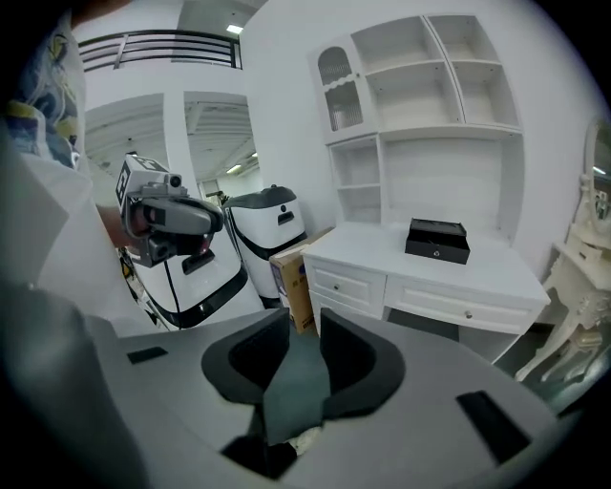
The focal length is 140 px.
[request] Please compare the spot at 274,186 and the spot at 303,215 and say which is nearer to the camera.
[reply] the spot at 274,186
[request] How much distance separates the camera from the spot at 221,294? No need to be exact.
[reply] 65 cm
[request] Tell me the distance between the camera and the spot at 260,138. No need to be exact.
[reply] 139 cm
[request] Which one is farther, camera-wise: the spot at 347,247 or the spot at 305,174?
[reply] the spot at 305,174
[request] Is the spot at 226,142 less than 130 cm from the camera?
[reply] no
